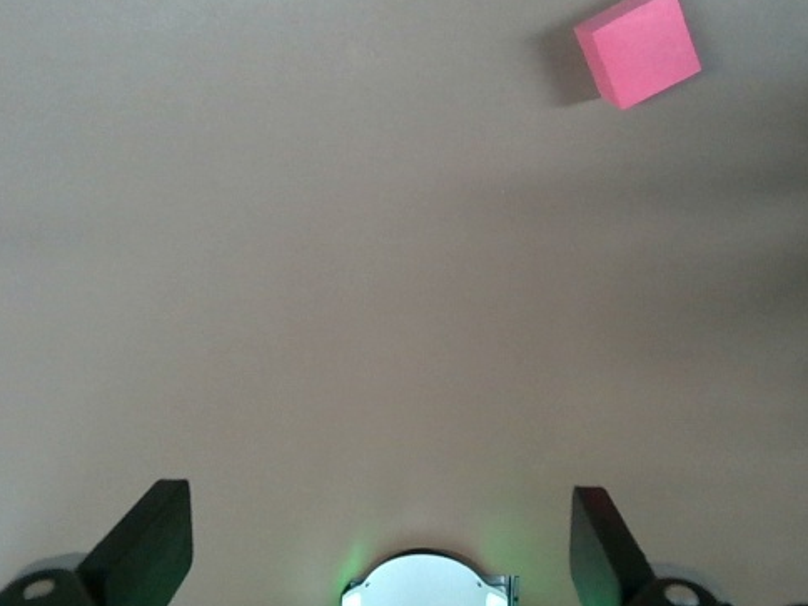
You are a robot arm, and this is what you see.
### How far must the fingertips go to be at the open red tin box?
No open red tin box in view.

